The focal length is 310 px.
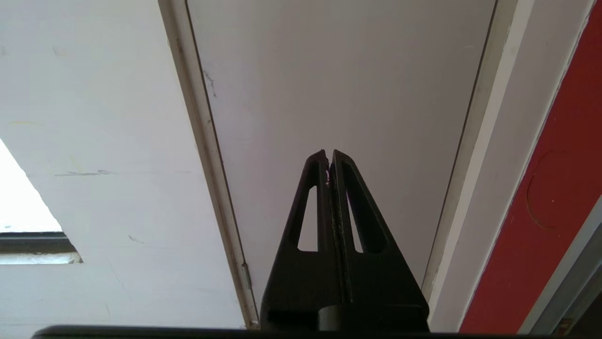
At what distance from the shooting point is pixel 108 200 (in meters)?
0.71

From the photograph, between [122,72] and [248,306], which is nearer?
[122,72]

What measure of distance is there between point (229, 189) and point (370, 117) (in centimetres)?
36.3

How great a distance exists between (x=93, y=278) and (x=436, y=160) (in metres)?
1.00

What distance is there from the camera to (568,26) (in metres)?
0.47

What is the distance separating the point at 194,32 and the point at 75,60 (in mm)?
222

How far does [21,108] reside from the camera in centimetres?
59.2

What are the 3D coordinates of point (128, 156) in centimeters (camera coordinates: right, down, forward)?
(-37.0, -3.5, 64.2)

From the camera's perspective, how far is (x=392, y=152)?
2.125 feet

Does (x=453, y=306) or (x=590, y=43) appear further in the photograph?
(x=453, y=306)

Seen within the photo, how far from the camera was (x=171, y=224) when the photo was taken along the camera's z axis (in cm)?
75.0

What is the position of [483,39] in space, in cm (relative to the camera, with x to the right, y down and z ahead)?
(31.4, -23.0, 51.8)

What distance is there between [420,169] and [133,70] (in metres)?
0.60

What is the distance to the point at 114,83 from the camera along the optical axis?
555 millimetres

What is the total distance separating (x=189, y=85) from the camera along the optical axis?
57.8 centimetres

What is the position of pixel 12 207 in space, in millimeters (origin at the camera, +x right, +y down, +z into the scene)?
(-827, 102, 859)

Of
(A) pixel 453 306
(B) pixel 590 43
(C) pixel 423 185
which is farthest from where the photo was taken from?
(A) pixel 453 306

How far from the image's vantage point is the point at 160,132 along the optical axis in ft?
2.00

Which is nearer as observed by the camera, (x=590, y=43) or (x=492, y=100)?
(x=590, y=43)

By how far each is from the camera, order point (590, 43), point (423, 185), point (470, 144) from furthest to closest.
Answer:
point (423, 185)
point (470, 144)
point (590, 43)

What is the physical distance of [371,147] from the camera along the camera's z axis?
643 millimetres

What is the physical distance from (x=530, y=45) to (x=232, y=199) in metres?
0.66

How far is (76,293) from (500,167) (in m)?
1.22
